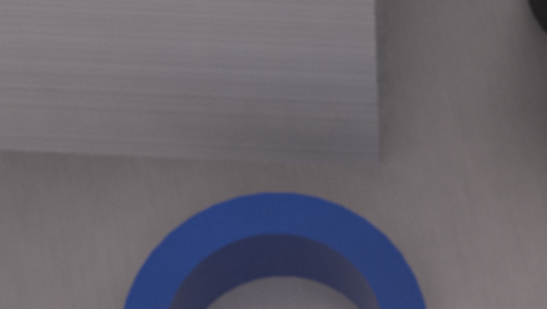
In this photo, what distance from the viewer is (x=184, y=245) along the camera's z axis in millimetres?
726

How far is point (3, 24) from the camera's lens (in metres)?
0.687

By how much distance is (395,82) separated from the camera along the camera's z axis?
0.796 metres

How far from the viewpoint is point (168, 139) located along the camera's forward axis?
77.3 cm

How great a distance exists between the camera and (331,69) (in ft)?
2.302

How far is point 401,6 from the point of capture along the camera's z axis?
80.8 cm

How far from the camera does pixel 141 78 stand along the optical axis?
2.365ft

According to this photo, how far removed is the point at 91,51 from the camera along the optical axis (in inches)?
27.66

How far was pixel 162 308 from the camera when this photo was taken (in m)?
0.718
